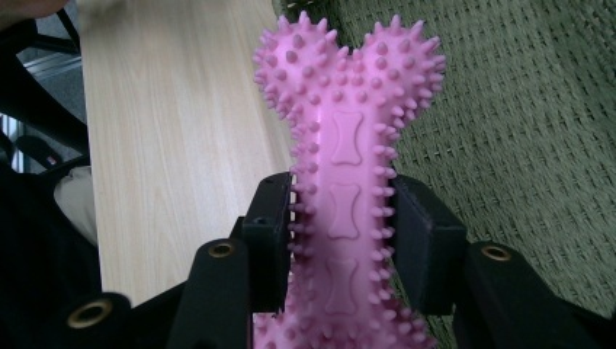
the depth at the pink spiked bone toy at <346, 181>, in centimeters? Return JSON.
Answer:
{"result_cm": 7.9}
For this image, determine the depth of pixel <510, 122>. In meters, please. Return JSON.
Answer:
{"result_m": 0.267}
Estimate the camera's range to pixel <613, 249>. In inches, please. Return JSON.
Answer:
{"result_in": 9.2}
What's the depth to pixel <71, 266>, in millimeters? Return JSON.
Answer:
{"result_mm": 387}
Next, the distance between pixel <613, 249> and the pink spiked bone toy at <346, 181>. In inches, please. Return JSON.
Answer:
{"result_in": 10.7}
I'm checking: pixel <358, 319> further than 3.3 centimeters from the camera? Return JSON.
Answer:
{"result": true}
